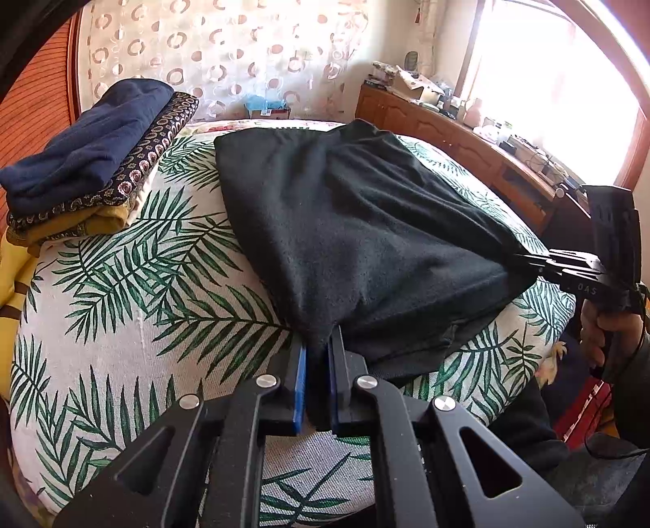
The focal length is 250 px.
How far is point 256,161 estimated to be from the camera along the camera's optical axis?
8.71 inches

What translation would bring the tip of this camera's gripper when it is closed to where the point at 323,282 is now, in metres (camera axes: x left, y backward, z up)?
(-0.003, -0.006, 0.032)

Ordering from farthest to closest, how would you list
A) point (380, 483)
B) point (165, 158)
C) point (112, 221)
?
point (165, 158) > point (112, 221) > point (380, 483)

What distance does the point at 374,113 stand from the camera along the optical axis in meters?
1.73

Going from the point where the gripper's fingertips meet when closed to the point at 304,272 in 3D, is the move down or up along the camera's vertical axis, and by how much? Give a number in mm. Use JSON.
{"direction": "up", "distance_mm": 38}

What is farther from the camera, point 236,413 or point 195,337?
point 195,337

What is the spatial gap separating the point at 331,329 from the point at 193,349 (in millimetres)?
78

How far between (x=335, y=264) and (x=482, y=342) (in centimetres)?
12.4

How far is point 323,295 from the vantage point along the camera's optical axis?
0.13m

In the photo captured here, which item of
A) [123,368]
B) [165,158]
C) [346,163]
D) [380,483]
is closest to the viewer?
[380,483]

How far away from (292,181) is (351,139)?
13.2 centimetres

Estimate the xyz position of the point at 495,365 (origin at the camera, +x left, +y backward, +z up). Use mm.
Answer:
(-128, -144, -64)

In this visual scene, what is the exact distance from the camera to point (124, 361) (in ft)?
0.36

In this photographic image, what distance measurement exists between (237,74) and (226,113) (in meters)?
0.32

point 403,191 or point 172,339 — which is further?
point 403,191

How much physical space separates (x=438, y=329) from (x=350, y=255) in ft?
0.24

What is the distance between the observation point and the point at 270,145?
0.805ft

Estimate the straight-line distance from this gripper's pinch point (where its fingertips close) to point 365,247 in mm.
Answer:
67

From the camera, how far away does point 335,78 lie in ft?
5.29

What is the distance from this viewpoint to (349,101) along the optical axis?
71.56 inches

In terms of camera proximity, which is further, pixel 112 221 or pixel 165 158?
pixel 165 158

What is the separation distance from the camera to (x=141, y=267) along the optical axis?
15.7 cm

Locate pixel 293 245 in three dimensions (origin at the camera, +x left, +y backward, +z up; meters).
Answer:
(0.015, -0.154, 0.020)

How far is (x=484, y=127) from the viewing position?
1.11 metres

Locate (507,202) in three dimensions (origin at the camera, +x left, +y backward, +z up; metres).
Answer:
(-0.998, -1.035, 0.397)

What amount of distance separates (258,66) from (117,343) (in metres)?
2.07

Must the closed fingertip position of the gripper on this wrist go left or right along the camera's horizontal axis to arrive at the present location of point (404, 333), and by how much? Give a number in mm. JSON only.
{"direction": "right", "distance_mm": 49}
